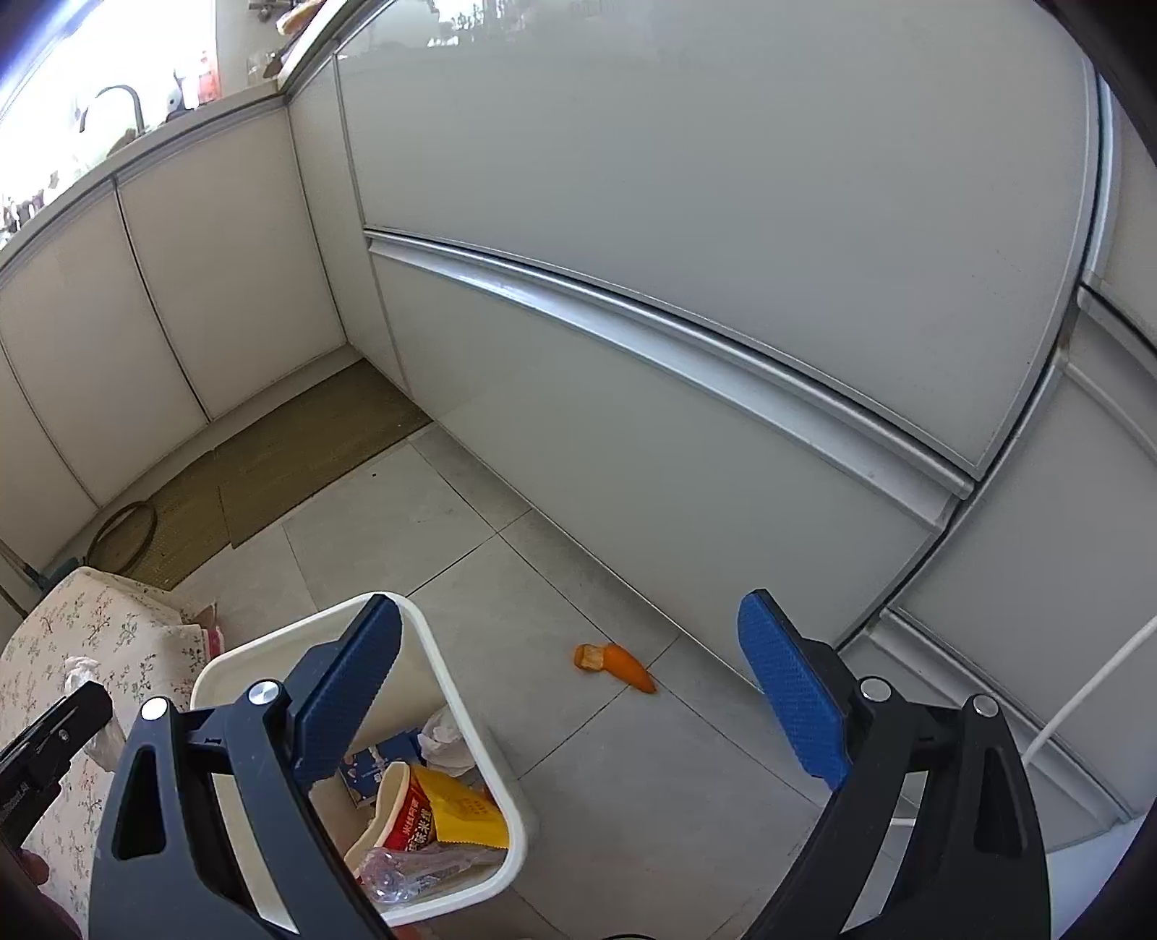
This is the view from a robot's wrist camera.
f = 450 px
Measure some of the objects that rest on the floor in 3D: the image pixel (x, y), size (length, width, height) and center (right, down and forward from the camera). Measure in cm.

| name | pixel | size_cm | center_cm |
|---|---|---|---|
| orange carrot piece | [612, 658] | [10.2, 3.5, 2.1] | [4.7, 23.5, 50.0] |

